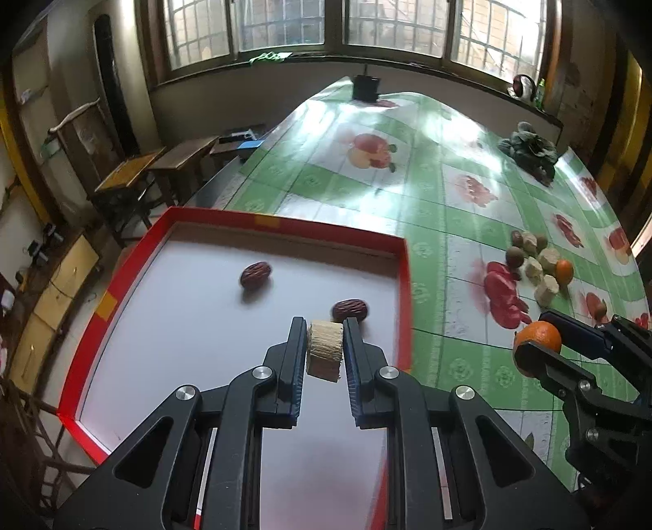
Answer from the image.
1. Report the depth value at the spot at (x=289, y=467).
12.5 centimeters
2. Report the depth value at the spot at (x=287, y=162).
33.1 centimeters
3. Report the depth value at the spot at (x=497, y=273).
23.6 centimeters
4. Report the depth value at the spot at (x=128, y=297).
19.7 centimeters
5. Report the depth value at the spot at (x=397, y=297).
21.4 centimeters
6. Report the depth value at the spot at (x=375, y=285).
22.3 centimeters
